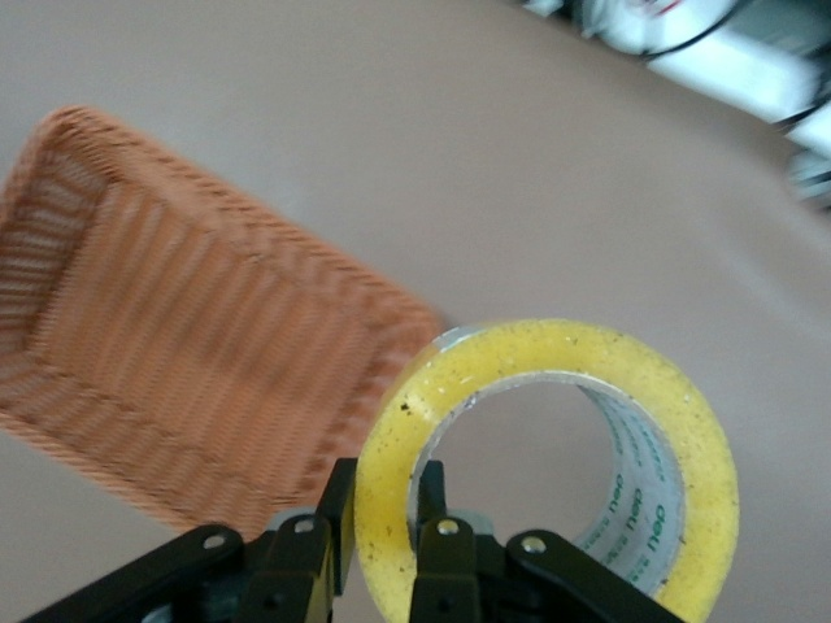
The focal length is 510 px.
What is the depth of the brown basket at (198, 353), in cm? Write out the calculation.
Actual size ≈ 24.6 cm
Edges: (91, 478), (254, 200)
Size in pixels = sqrt((254 - 91)^2 + (478 - 200)^2) = 322 px
Depth = focal length * actual size / size in pixels = 510 * 24.6 / 322 = 39.0 cm
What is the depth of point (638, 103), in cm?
43.8
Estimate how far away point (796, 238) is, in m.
0.444
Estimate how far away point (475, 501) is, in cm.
44.3
